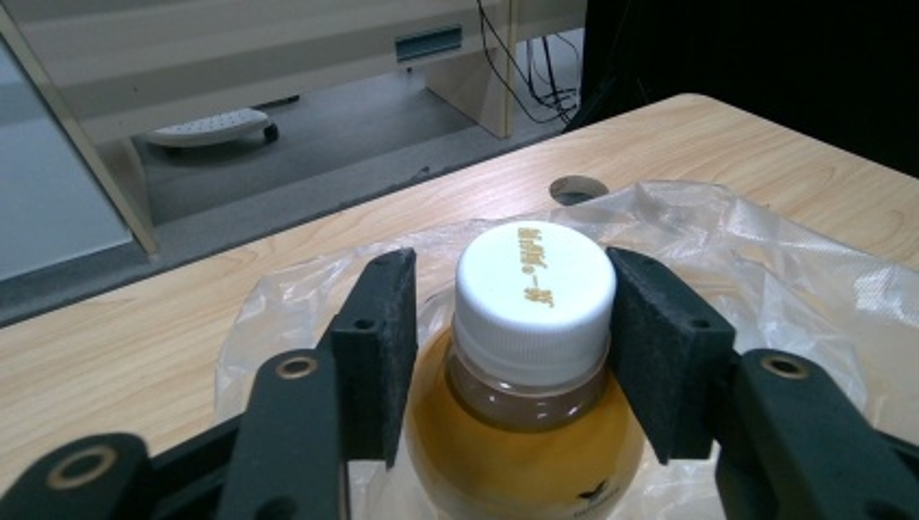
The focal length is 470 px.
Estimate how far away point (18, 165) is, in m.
1.019
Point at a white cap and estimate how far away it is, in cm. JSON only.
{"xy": [534, 269], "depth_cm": 7.9}
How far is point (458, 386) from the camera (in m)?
0.086
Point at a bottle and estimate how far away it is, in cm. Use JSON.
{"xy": [525, 436], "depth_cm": 8.1}
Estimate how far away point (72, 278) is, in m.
1.189
